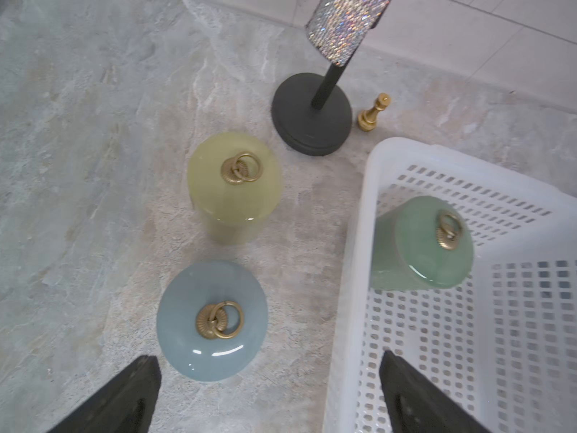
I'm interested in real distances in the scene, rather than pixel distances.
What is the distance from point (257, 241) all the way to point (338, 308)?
0.113 meters

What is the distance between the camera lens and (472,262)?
0.228 m

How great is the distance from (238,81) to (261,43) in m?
0.066

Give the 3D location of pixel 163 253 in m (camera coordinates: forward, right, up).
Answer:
(0.246, -0.132, -0.037)

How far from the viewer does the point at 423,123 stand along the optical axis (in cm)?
37.8

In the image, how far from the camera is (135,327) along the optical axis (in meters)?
0.222

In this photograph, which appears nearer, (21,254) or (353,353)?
(353,353)

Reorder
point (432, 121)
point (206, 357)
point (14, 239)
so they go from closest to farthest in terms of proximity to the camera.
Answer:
point (206, 357) → point (14, 239) → point (432, 121)

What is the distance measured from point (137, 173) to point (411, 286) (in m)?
0.302

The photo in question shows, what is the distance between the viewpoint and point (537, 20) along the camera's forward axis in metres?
0.381

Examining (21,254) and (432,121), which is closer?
(21,254)

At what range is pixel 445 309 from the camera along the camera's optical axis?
304mm

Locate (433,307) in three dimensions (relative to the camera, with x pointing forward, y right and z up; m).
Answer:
(0.300, 0.173, -0.103)

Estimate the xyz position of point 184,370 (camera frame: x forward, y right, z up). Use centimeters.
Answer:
(15.6, -7.1, -9.8)

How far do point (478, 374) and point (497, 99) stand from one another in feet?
1.305

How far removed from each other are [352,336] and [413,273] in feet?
0.259

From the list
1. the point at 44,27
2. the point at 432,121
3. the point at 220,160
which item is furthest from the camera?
the point at 432,121

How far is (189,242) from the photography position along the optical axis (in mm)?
255

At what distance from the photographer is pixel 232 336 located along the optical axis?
6.20 inches

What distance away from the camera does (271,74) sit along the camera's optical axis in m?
0.333

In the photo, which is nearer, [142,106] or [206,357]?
[206,357]

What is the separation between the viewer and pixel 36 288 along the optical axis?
0.687ft

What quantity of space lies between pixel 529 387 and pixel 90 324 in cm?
46.1
